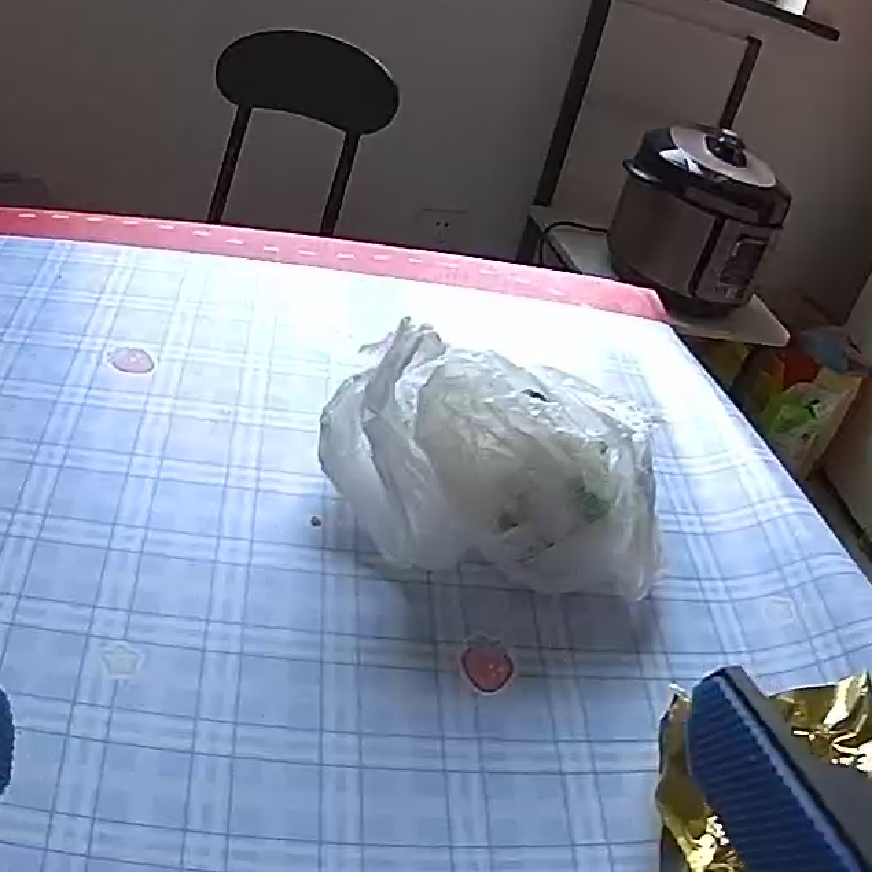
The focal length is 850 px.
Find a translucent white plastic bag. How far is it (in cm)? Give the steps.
Pixel: (497, 481)
Opposite edges: (319, 433), (655, 484)
Size in pixels = sqrt((655 - 319)**2 + (484 - 433)**2) = 340 px
True size ~ 16.6 cm
Depth = focal length * true size / size in pixels = 850 * 16.6 / 340 = 41.5 cm
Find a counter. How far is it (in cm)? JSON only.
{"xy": [133, 611], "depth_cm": 36.7}
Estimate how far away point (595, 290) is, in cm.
66.6
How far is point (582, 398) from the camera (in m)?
0.440
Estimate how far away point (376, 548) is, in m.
0.419
